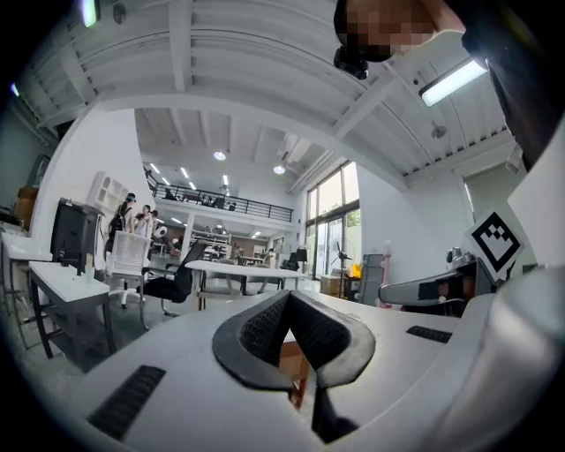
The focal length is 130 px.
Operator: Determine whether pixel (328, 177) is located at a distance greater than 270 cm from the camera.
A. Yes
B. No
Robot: A
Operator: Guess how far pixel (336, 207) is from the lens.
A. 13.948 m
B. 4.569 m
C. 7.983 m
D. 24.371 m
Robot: B
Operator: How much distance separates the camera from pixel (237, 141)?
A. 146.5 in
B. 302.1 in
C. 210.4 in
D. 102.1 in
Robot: C
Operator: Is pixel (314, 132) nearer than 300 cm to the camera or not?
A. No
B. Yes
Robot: B
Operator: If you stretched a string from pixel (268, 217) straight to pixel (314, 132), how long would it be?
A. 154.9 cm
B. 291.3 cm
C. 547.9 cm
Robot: C
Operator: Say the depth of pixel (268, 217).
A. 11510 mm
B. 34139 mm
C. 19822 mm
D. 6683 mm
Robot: D
